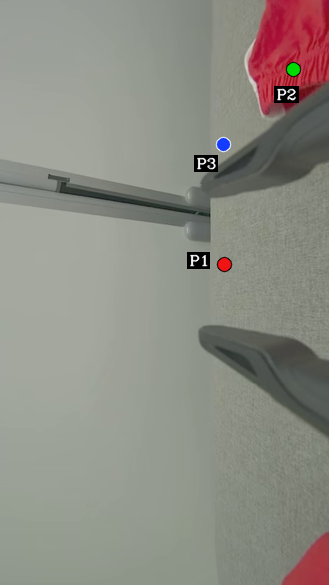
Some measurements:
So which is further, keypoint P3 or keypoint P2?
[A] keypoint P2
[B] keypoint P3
[B]
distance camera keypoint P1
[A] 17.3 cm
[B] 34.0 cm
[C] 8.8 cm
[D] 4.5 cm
[B]
